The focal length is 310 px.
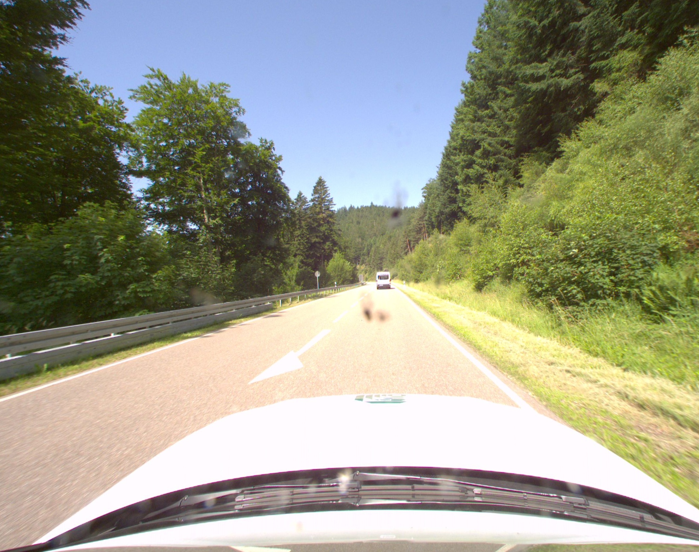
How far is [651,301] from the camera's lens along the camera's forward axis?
6166 mm

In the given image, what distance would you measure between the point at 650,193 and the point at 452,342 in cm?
645

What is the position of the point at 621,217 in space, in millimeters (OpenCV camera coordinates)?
(8134, -1729, 8675)

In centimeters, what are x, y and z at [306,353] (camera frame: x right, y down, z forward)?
(-88, 162, 680)

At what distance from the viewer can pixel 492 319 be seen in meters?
10.5

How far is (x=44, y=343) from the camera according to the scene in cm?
631

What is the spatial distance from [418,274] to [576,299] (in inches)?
1652

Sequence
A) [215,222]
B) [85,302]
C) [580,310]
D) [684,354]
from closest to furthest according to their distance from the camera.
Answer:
[684,354] → [580,310] → [85,302] → [215,222]

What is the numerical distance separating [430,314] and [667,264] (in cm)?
776

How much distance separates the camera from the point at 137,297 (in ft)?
34.0

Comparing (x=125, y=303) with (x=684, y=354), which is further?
(x=125, y=303)

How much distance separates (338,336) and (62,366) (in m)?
5.55

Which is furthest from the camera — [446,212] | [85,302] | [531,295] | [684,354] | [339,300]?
[446,212]

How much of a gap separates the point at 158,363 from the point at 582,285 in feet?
32.0

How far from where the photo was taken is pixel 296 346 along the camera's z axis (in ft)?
24.4

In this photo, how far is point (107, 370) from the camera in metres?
6.12

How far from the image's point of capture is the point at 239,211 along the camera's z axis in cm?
4231

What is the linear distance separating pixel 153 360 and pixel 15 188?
32.9 feet

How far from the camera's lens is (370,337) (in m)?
8.30

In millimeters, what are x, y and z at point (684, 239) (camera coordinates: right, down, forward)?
(8113, -884, 6907)

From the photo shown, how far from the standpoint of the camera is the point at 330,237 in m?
79.6

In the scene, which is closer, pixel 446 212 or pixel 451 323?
pixel 451 323

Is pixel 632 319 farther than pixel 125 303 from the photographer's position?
No
